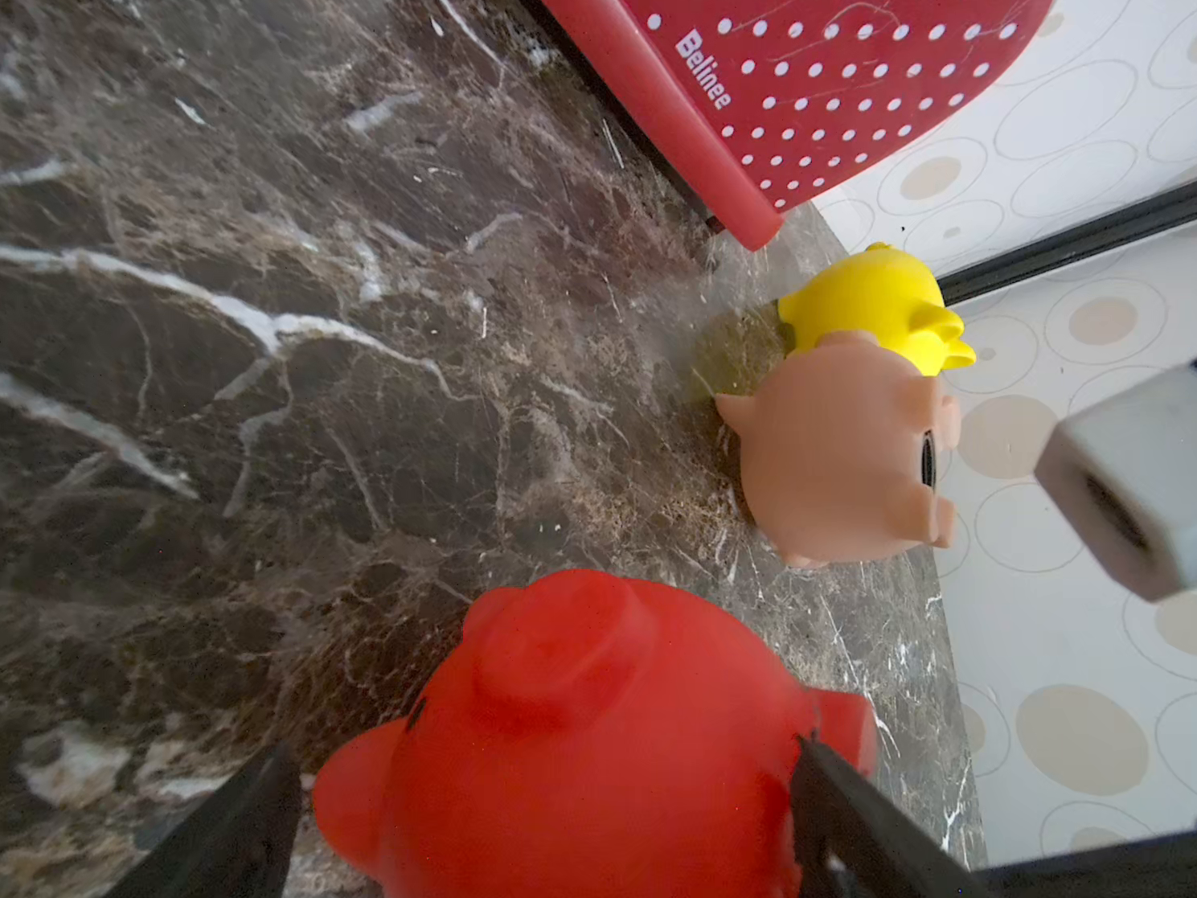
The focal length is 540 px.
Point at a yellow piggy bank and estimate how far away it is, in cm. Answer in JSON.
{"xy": [878, 290], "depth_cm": 39.0}
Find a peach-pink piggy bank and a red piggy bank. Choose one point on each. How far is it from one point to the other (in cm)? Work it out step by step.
Peach-pink piggy bank: pixel (846, 424), depth ≈ 26.9 cm
Red piggy bank: pixel (567, 809), depth ≈ 8.6 cm
Difference across the image ≈ 16.4 cm
Depth difference = 26.9 − 8.6 = 18.3 cm
Distance = √(difference across the image² + depth difference²) = √(16.4² + 18.3²) = 24.6 cm
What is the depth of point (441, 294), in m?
0.197
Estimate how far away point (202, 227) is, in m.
0.143
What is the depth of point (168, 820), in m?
0.115
